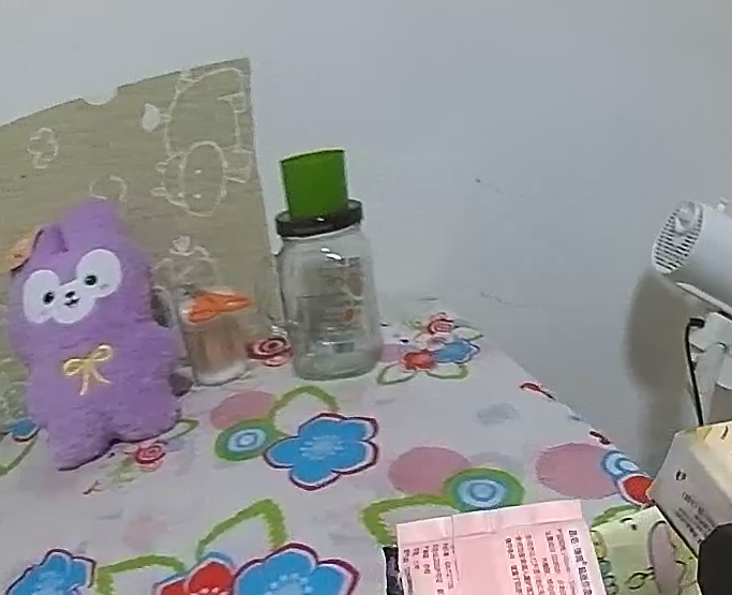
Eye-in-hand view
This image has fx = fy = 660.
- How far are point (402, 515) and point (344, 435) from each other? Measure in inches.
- 4.2 in
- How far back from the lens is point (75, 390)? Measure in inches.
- 19.6 in
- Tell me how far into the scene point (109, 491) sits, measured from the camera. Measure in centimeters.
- 46.2 cm
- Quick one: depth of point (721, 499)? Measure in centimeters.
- 10.2 cm
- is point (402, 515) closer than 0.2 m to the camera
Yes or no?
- no
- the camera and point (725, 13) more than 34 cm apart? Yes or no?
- yes
